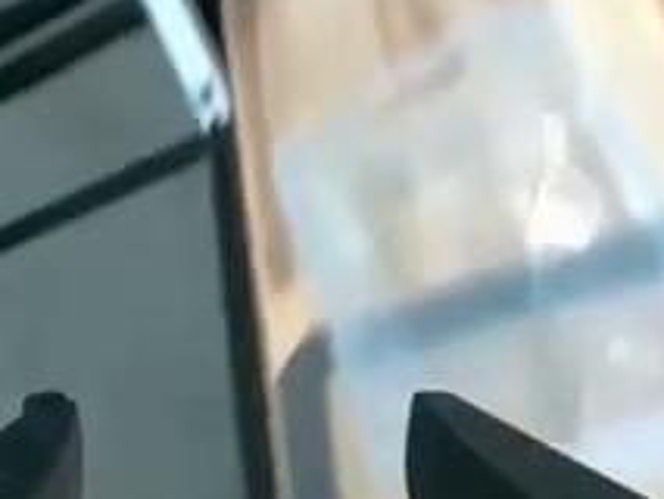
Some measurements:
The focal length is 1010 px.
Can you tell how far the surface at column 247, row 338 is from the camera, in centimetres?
52.9 centimetres
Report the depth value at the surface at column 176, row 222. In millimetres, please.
590 millimetres
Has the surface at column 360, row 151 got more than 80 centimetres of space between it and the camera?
no
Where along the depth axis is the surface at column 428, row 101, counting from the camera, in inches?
21.5 inches
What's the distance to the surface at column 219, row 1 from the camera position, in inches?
26.0 inches
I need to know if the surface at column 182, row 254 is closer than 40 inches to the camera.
yes
